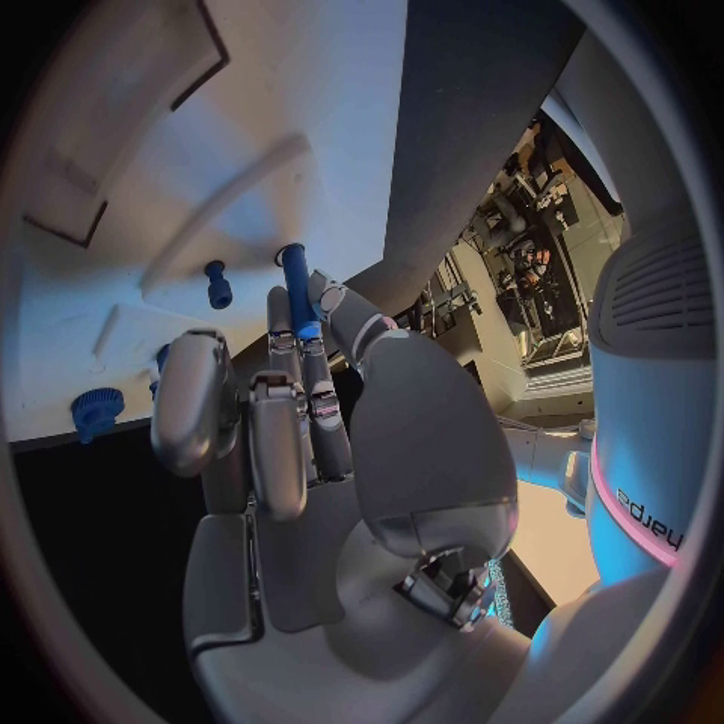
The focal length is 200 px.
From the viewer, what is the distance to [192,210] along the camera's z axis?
6.4 cm

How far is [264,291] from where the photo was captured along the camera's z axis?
152 millimetres

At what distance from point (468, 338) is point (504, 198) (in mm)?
1608

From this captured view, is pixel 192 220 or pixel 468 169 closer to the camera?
pixel 192 220

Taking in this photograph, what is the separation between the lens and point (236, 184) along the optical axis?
0.07 m

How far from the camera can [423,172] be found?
0.421ft

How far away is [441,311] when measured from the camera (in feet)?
4.97

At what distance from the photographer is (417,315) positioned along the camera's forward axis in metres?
0.76

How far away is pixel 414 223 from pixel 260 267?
162 millimetres

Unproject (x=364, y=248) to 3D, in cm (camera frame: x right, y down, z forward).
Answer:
(0.7, -8.9, 18.8)

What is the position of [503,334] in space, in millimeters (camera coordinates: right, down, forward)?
(2504, -375, 2941)

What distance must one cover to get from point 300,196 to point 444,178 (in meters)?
0.13

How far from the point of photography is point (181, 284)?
0.09 m

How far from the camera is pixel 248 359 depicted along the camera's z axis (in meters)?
0.28

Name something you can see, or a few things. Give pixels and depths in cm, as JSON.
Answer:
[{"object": "blue peg", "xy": [297, 287], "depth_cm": 12.1}]

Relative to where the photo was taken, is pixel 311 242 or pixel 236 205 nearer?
pixel 236 205

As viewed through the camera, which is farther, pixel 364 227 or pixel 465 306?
pixel 465 306

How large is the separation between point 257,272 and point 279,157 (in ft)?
0.23
